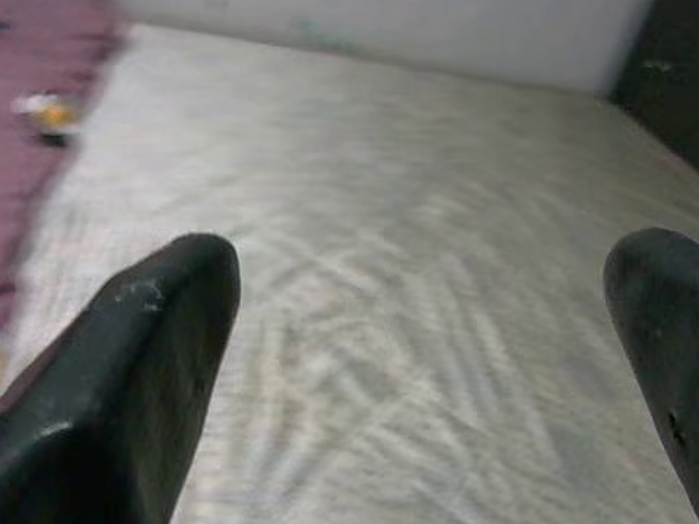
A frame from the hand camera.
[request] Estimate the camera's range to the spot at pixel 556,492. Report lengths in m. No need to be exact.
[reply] about 0.55 m
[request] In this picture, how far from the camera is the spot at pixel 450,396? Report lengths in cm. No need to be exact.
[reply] about 61 cm
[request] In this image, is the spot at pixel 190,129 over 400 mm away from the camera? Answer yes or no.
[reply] yes
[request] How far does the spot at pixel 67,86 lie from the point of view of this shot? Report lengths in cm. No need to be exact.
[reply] about 91 cm
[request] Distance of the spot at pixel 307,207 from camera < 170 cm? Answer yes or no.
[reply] yes
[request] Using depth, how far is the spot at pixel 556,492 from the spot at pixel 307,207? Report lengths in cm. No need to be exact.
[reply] about 48 cm
